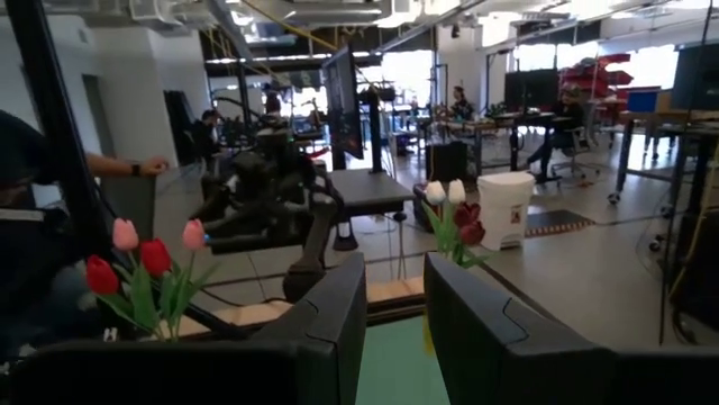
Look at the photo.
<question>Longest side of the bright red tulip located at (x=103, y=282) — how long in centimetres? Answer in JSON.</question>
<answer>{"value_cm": 4.4}</answer>
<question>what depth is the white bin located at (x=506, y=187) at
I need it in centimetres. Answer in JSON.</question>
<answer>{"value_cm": 293.9}</answer>
